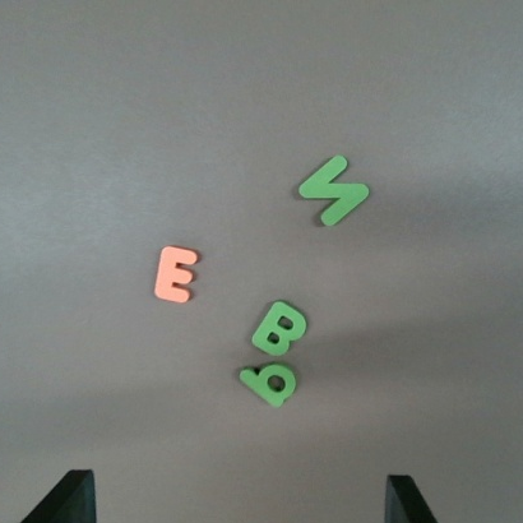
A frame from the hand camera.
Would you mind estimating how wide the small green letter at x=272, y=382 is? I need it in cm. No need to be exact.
I'd put it at 3cm.
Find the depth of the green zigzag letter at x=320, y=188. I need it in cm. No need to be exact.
The depth is 28cm.
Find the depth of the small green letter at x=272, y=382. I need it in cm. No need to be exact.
Roughly 31cm from the viewpoint.
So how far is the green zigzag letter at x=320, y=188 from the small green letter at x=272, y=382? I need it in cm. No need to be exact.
I'd say 12cm.
